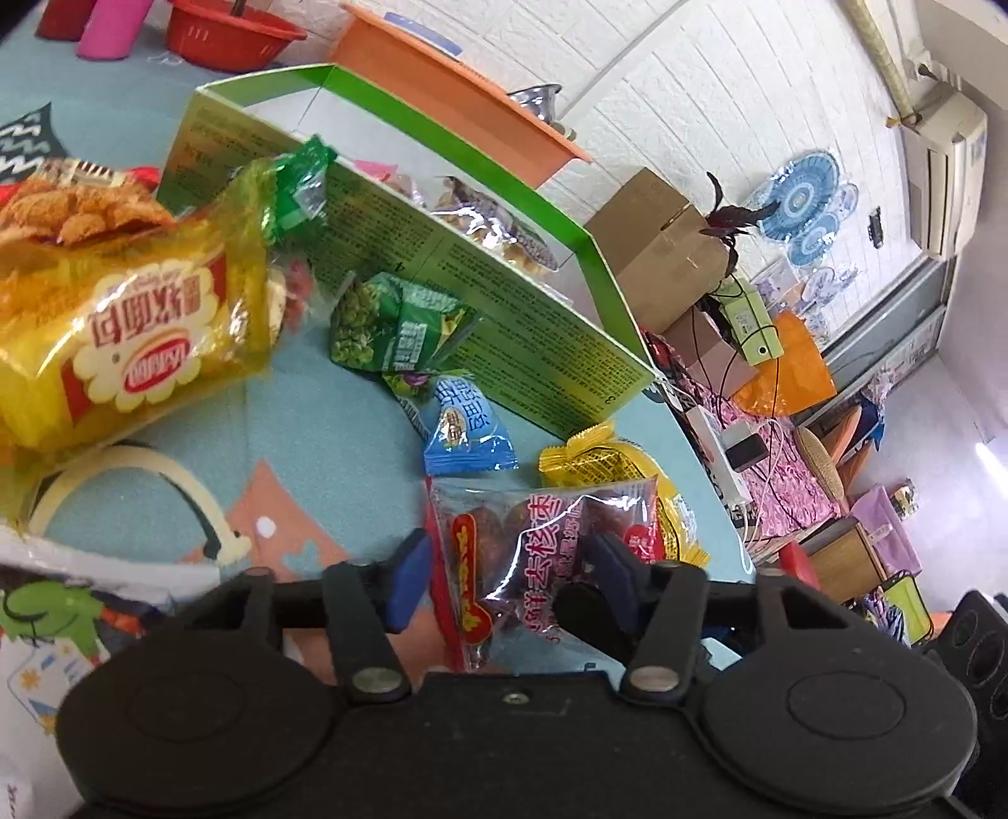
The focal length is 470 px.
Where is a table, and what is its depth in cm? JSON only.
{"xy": [326, 452], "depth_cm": 16.2}
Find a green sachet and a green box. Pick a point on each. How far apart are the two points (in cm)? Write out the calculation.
Green sachet: at (397, 322), depth ≈ 18.1 cm
Green box: at (504, 297), depth ≈ 20.7 cm
Gap in the image plane ≈ 4.5 cm
Depth gap = 20.7 - 18.1 = 2.6 cm
Distance = sqrt(gap in the image plane^2 + depth gap^2) = sqrt(4.5^2 + 2.6^2) = 5.2 cm
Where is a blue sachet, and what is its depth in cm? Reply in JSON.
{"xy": [467, 435], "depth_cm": 18.8}
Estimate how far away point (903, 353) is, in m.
2.210
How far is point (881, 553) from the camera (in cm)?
194.8
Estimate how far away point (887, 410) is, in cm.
271.8
